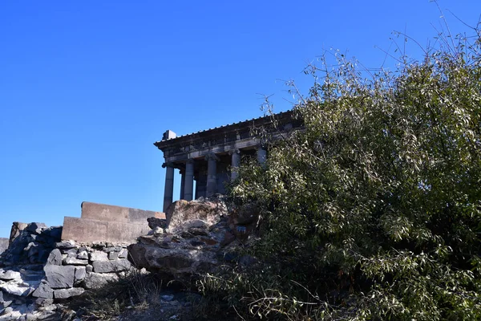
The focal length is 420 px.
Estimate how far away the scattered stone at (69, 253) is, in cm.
971.1
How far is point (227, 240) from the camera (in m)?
7.793
